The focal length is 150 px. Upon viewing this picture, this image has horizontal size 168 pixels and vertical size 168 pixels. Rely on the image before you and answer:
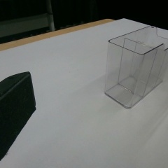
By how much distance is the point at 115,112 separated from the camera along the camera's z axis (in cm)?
24.9

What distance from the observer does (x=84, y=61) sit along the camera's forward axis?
1.261 feet

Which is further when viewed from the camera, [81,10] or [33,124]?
[81,10]

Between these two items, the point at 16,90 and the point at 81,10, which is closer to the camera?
the point at 16,90

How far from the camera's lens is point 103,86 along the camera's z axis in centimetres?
30.4

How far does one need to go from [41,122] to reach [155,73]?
203 mm

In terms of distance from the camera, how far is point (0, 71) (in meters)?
0.353

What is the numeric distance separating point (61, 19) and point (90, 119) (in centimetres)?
244.9

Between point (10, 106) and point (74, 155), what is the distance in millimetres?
150

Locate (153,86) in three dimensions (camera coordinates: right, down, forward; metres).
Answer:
(0.135, 0.005, 0.283)

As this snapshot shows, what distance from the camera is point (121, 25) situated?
0.627 metres

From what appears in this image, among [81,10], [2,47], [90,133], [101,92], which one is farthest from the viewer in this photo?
[81,10]

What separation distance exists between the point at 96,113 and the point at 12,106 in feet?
0.622

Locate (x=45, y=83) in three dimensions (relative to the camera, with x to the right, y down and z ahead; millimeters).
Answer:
(-77, -2, 319)

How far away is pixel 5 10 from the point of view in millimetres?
1828

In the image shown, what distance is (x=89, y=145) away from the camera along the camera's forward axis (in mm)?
204

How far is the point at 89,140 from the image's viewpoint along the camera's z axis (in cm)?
21.0

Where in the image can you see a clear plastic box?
(138, 66)
